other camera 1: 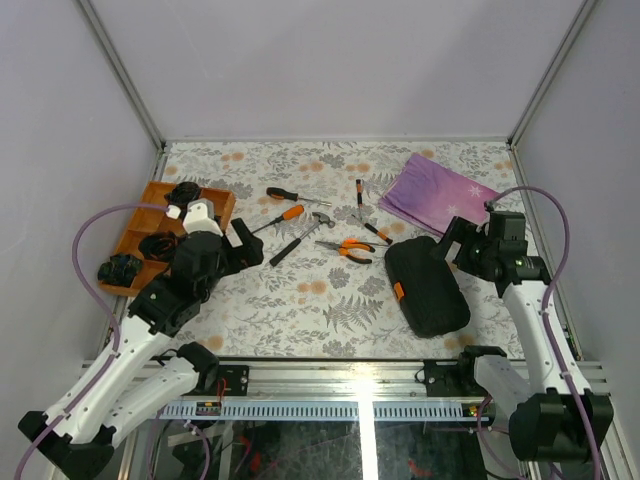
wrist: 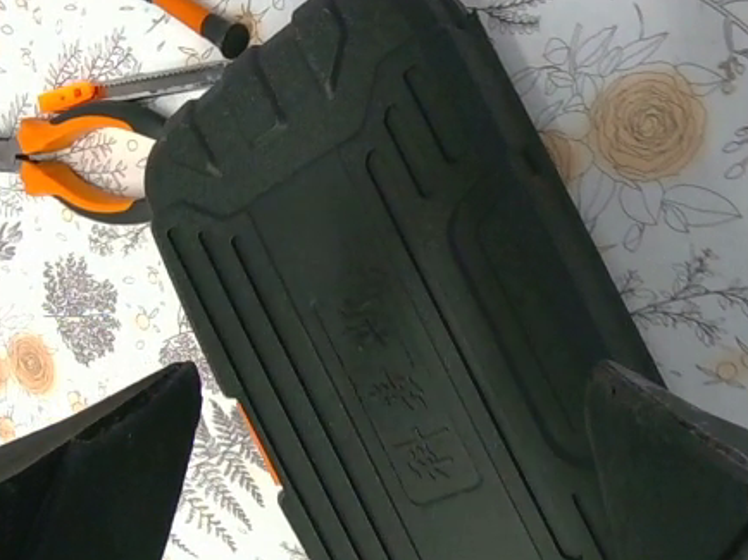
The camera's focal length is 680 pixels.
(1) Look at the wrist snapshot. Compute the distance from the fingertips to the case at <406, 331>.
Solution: 0.07m
